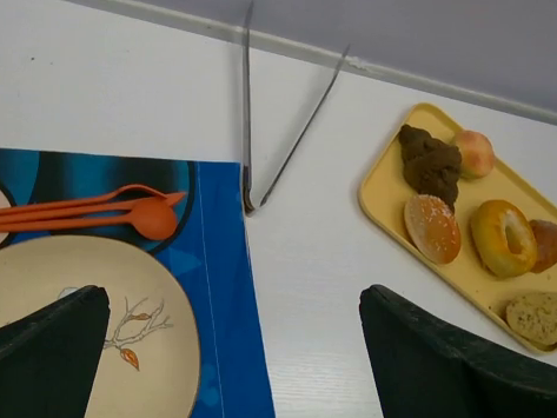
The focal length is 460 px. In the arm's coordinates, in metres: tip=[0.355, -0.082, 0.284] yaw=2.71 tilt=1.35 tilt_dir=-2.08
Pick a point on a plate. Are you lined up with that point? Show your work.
Plate: pixel (145, 387)
Spot straight below the gripper: (141, 393)
Offset right in the picture ~ 0.003 m
Offset up in the picture ~ 0.003 m
Picture right, in the arm's axes = (cos(yaw), sin(yaw)) = (cos(2.71), sin(2.71)) = (-0.908, 0.418)
Picture up, in the arm's axes = (-sin(yaw), cos(yaw)) = (-0.418, -0.908)
Move = offset right * picture right + offset up * picture up = 0.003 * (-0.908, 0.418) + 0.003 * (-0.418, -0.908) = (-0.004, -0.001) m
New position = tip + move = (0.355, -0.082) + (-0.004, -0.001) = (0.351, -0.083) m
Length of the move = sqrt((-0.004)**2 + (-0.001)**2) = 0.004 m
Lined up (within 0.02 m)? 0.004 < 0.02, so yes
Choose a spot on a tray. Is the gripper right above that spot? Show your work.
Tray: pixel (383, 193)
Spot straight below the gripper: (141, 393)
Offset right in the picture ~ 0.260 m
Offset up in the picture ~ 0.234 m
Picture right, in the arm's axes = (cos(yaw), sin(yaw)) = (cos(2.71), sin(2.71)) = (-0.908, 0.418)
Picture up, in the arm's axes = (-sin(yaw), cos(yaw)) = (-0.418, -0.908)
Move = offset right * picture right + offset up * picture up = 0.260 * (-0.908, 0.418) + 0.234 * (-0.418, -0.908) = (-0.334, -0.104) m
New position = tip + move = (0.355, -0.082) + (-0.334, -0.104) = (0.021, -0.186) m
Length of the move = sqrt((-0.334)**2 + (-0.104)**2) = 0.350 m
Lined up (within 0.02 m)? 0.350 >= 0.02, so no
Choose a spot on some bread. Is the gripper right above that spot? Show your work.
Bread: pixel (432, 229)
Spot straight below the gripper: (141, 393)
Offset right in the picture ~ 0.291 m
Offset up in the picture ~ 0.176 m
Picture right, in the arm's axes = (cos(yaw), sin(yaw)) = (cos(2.71), sin(2.71)) = (-0.908, 0.418)
Picture up, in the arm's axes = (-sin(yaw), cos(yaw)) = (-0.418, -0.908)
Move = offset right * picture right + offset up * picture up = 0.291 * (-0.908, 0.418) + 0.176 * (-0.418, -0.908) = (-0.338, -0.038) m
New position = tip + move = (0.355, -0.082) + (-0.338, -0.038) = (0.017, -0.120) m
Length of the move = sqrt((-0.338)**2 + (-0.038)**2) = 0.340 m
Lined up (within 0.02 m)? 0.340 >= 0.02, so no
